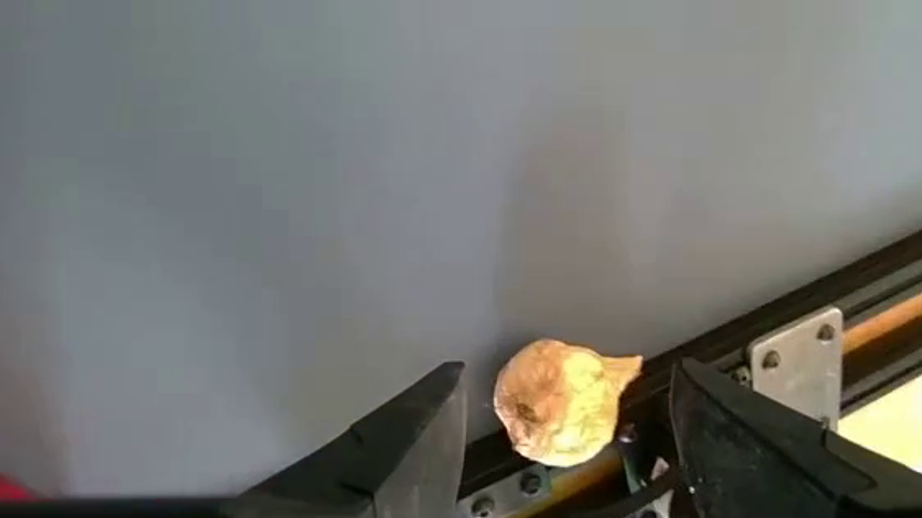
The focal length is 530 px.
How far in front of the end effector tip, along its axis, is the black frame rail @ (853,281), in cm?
13.9cm.
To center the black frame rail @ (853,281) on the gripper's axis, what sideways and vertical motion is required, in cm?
Right 14.3cm, down 2.5cm.
